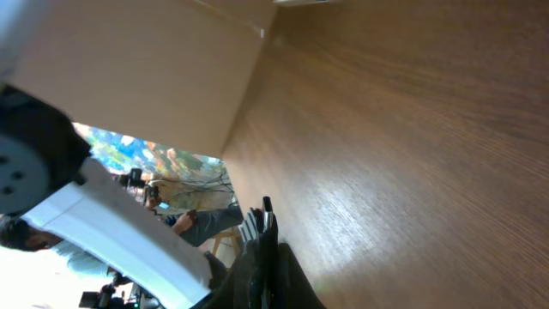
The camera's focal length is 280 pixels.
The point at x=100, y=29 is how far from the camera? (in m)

Roughly 0.659 m

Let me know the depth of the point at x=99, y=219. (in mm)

Roughly 249 mm

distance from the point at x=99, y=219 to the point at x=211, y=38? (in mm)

Roughly 615 mm

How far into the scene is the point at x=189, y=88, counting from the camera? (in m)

Roughly 0.777 m

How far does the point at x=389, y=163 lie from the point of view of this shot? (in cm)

Roughly 32.3 cm

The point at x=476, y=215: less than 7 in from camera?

Nope

